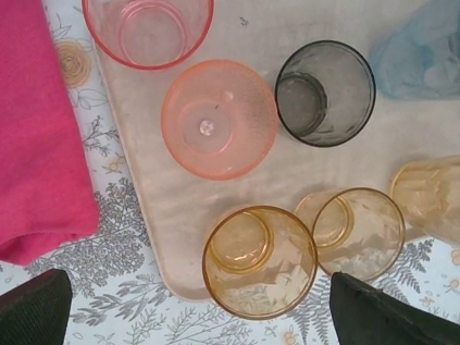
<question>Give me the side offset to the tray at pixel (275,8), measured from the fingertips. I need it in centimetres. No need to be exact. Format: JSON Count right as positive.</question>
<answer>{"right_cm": 6}</answer>
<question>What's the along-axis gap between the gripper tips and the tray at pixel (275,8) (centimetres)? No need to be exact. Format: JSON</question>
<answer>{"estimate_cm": 29}</answer>
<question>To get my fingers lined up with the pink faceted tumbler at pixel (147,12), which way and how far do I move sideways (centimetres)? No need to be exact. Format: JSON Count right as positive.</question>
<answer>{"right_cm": -4}</answer>
